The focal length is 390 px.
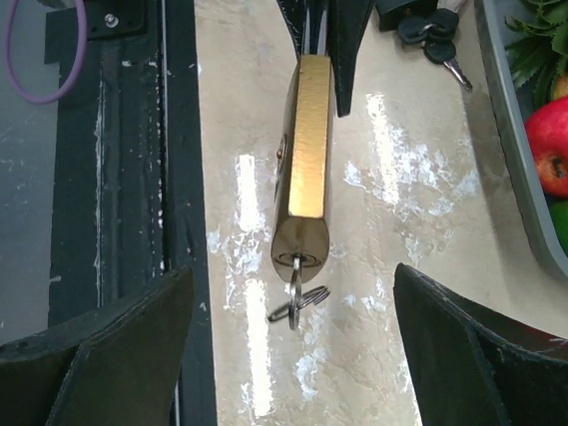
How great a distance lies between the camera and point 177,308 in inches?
5.00

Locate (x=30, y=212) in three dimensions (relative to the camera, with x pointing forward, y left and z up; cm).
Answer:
(39.1, 24.9, 0.1)

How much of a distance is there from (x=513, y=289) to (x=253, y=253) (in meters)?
0.221

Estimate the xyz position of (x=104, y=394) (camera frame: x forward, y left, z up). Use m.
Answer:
(0.079, 0.036, -0.037)

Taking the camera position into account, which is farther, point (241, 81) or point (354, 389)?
point (241, 81)

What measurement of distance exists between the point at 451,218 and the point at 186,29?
332mm

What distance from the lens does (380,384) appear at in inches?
12.18

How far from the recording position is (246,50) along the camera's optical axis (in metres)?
0.407

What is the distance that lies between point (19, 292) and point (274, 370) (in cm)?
25.1

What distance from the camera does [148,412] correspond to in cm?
10.1

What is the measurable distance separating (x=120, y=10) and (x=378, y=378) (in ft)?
1.482

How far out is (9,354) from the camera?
0.220ft

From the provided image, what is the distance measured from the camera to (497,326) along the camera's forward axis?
84 millimetres

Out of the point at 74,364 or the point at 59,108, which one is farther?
the point at 59,108

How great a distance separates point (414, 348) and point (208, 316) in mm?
260

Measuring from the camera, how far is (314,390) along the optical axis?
31.6 cm

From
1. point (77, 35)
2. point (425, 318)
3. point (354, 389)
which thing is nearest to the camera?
point (425, 318)

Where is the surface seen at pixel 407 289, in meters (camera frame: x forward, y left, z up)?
(0.125, -0.040, -0.025)

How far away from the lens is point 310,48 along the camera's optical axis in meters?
0.145

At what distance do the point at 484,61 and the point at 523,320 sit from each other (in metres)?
0.229

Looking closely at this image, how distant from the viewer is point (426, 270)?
32.5 centimetres

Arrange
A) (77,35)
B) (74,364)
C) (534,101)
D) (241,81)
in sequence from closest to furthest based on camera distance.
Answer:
(74,364)
(534,101)
(241,81)
(77,35)
